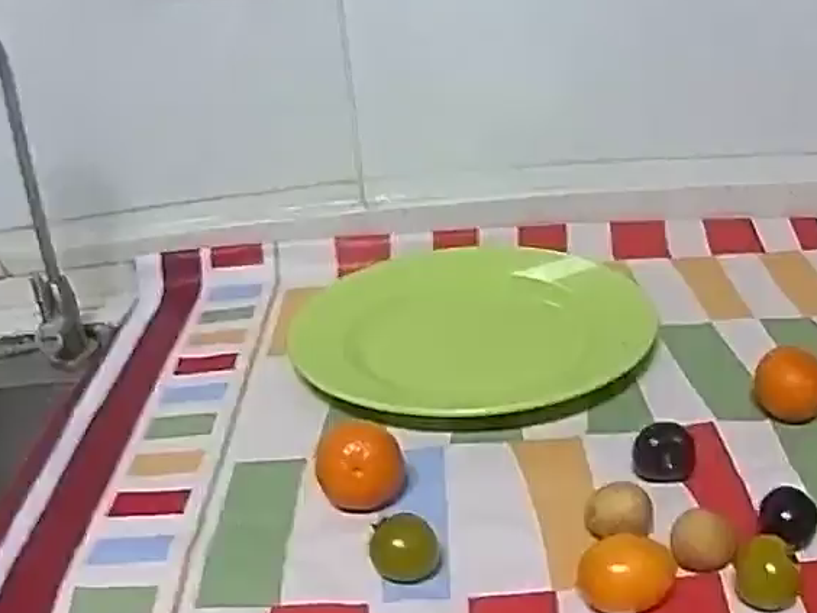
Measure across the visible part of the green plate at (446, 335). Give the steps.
Real span ≈ 21.6 cm
Edges: (289, 347), (656, 321)
Span in pixels = sqrt((656 - 289)^2 + (347 - 321)^2) = 368 px
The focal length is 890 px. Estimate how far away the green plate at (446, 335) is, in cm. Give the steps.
Distance from the camera = focal length * real span / span in pixels = 890 * 21.6 / 368 = 52.2 cm
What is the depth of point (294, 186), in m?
0.661
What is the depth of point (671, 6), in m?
0.591
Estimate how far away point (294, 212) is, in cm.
66.1
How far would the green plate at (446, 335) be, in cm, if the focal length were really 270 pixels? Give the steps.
Distance from the camera = focal length * real span / span in pixels = 270 * 21.6 / 368 = 15.8 cm
